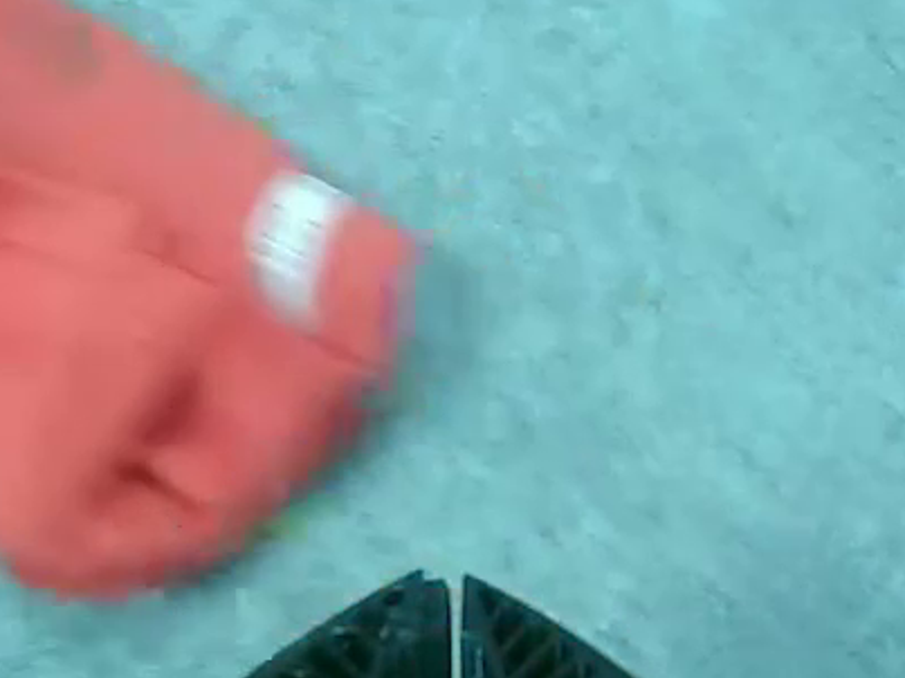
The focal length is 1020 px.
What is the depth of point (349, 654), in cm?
11.8
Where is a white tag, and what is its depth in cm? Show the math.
Position in the image: (295, 212)
Edge pixels: (271, 304), (308, 176)
Span in pixels = sqrt((308 - 271)^2 + (304 - 176)^2) = 133 px
Actual span: about 3.3 cm
Distance = focal length * actual span / span in pixels = 1020 * 3.3 / 133 = 25.3 cm
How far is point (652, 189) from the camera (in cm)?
27.6
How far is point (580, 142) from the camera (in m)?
0.27
